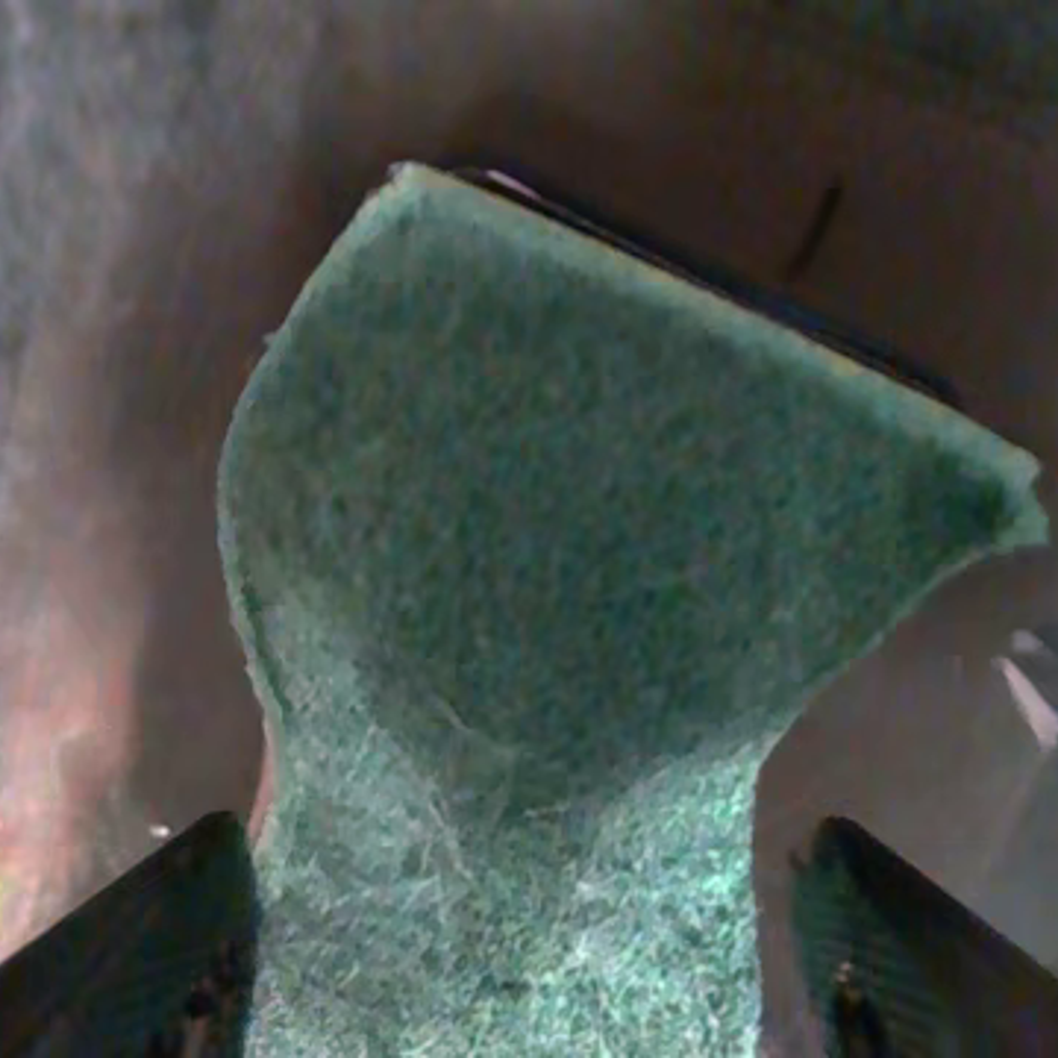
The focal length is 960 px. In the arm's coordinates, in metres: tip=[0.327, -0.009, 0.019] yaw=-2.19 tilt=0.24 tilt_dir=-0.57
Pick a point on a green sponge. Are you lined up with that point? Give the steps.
Green sponge: at (589, 509)
Where the gripper would land: (519, 835)
Offset right in the picture ~ 0.007 m
Offset up in the picture ~ 0.035 m
Picture right, in the arm's axes = (cos(yaw), sin(yaw)) = (cos(-2.19), sin(-2.19)) = (-0.580, -0.814)
Picture up, in the arm's axes = (-sin(yaw), cos(yaw)) = (0.814, -0.580)
Move = offset right * picture right + offset up * picture up = 0.007 * (-0.580, -0.814) + 0.035 * (0.814, -0.580) = (0.024, -0.026) m
Goal = tip + move = (0.327, -0.009) + (0.024, -0.026) = (0.351, -0.035) m
Length of the move = sqrt(0.024**2 + (-0.026)**2) = 0.035 m
Lined up (within 0.02 m)? 0.035 >= 0.02, so no
